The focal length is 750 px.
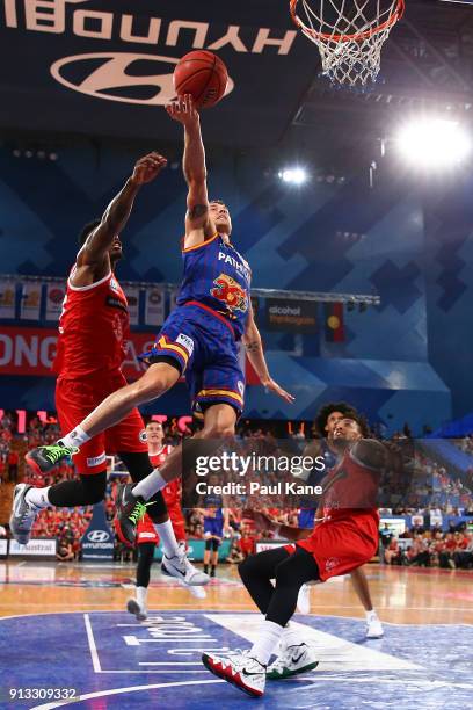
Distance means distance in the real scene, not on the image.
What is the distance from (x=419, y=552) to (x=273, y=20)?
13.1m

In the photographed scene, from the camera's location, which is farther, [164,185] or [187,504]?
[164,185]

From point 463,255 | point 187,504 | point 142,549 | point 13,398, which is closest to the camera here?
point 142,549

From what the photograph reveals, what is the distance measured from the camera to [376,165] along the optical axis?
26594mm

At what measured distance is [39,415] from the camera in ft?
74.5

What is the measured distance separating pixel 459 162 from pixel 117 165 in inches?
460

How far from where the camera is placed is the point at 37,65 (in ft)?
52.3

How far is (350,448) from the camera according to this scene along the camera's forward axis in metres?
5.25

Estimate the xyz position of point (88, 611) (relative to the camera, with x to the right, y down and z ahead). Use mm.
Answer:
(-1660, 2884, 8367)

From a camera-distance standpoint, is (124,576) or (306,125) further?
(306,125)

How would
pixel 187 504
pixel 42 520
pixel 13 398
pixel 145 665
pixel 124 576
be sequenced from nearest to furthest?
pixel 145 665
pixel 187 504
pixel 124 576
pixel 42 520
pixel 13 398

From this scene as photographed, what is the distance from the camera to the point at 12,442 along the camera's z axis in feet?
71.3

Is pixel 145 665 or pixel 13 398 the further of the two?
pixel 13 398

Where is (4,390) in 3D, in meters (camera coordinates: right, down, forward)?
(-7.10, 1.08, 22.77)

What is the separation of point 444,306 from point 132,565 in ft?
51.0

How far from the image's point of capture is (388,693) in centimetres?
443

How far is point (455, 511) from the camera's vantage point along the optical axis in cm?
2022

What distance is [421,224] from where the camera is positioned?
87.6ft

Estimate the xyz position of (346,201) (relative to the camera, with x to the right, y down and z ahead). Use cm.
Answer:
(389, -545, 2645)

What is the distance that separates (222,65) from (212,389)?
2.19 metres

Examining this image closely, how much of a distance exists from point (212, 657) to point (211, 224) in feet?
9.16

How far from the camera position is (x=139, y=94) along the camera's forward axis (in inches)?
690

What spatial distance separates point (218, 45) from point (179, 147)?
10.9 meters
